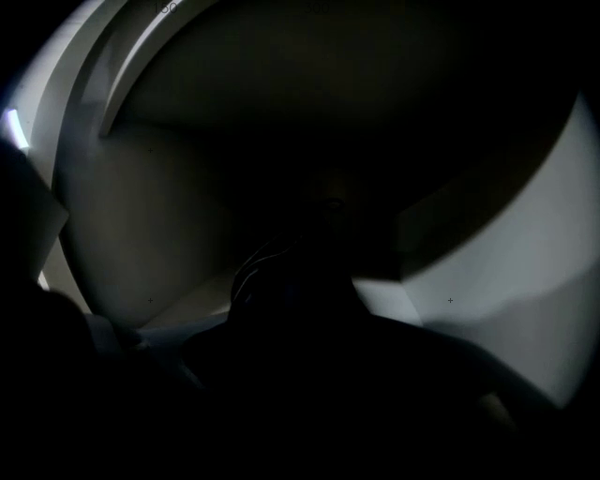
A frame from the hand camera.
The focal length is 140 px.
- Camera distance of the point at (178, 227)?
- About 0.139 metres
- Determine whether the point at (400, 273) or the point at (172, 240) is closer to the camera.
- The point at (172, 240)
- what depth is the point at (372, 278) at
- About 0.200 metres
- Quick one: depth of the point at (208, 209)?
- About 0.179 metres
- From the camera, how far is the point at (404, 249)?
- About 0.188 metres
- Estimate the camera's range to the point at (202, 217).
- About 0.170 metres
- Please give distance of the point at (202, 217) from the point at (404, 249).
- About 0.299 metres
